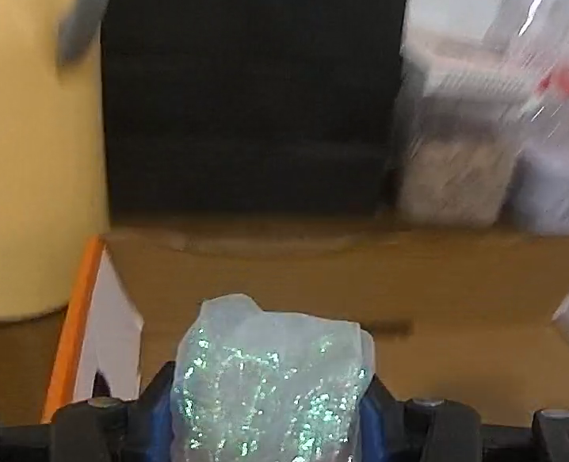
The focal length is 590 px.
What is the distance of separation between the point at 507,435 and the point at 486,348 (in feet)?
0.93

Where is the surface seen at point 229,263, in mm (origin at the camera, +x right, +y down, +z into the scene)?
(-31, 18, 333)

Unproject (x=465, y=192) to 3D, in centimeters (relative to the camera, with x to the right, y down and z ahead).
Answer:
(15.8, -3.4, 49.9)

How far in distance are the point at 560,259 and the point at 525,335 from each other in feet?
0.19

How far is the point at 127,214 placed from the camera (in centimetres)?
48.5

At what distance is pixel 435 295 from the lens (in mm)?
367

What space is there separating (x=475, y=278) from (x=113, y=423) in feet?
1.00

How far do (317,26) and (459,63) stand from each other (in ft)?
0.37

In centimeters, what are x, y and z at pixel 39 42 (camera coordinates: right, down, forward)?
(-12.9, -10.0, 28.3)

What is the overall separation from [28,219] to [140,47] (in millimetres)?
174

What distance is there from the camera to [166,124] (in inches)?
17.95

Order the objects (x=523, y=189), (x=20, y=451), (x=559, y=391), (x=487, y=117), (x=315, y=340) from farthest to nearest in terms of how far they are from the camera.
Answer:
(x=523, y=189)
(x=487, y=117)
(x=559, y=391)
(x=315, y=340)
(x=20, y=451)

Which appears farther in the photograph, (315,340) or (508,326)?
(508,326)

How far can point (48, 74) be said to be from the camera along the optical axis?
11.59 inches

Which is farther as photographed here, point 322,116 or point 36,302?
point 322,116

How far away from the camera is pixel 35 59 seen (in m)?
0.28

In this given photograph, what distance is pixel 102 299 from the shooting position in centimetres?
28.8

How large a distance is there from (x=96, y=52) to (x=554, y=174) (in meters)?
0.40

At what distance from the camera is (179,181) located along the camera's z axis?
0.48 metres

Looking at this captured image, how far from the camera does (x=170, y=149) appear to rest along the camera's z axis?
0.47 m

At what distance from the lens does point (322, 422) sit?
0.391 feet

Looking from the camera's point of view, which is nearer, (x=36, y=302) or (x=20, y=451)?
(x=20, y=451)

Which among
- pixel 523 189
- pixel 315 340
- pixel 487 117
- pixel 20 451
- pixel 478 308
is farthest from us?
pixel 523 189
